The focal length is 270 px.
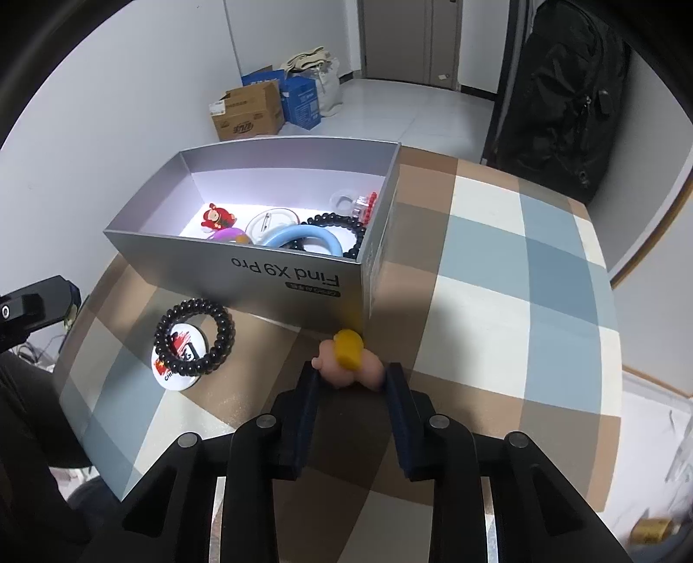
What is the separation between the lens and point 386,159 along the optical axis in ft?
0.458

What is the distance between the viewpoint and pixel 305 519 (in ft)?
0.296

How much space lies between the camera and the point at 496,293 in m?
0.147

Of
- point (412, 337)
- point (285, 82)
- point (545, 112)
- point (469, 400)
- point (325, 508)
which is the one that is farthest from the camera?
point (285, 82)

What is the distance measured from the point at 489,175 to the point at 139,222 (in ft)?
1.007

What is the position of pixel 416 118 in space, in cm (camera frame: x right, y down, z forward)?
(35.2, -102.8, 122.2)

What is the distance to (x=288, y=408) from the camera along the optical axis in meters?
0.085

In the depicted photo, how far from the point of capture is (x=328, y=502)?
9.5 centimetres

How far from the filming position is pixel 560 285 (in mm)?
146

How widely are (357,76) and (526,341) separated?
8.677 feet

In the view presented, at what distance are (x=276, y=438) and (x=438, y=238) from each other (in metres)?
0.155

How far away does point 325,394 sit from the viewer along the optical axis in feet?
0.405

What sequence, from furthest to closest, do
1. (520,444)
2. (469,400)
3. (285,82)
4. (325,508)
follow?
(285,82), (469,400), (325,508), (520,444)

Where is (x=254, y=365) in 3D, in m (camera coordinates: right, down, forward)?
(-0.053, 0.035, 0.133)

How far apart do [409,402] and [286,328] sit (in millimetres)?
82

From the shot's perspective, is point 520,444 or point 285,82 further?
point 285,82

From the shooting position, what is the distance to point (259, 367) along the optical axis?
13.2 centimetres

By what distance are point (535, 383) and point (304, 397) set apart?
120 mm

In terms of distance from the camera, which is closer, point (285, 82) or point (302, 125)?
point (285, 82)

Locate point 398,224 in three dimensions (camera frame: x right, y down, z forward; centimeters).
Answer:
(3.2, -5.4, 18.2)

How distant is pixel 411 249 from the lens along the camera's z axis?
0.556 feet

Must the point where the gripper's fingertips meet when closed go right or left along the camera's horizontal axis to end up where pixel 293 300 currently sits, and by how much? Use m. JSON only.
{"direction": "left", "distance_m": 0.028}

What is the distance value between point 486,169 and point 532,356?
191 millimetres

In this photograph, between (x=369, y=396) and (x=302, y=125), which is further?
(x=302, y=125)

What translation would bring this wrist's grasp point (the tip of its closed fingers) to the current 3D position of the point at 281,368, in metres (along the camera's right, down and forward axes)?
(-0.038, -0.002, 0.002)

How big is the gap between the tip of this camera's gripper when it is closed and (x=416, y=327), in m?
0.041

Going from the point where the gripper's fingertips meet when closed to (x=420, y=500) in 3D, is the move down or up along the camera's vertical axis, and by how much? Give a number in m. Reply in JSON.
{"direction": "down", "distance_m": 0.053}
